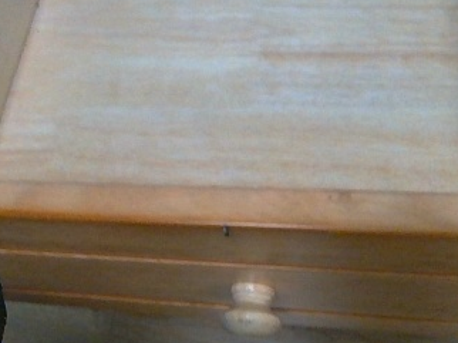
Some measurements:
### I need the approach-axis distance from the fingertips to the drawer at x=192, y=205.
0.077 m

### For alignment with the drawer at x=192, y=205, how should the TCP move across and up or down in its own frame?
0.004 m to the left, 0.034 m down

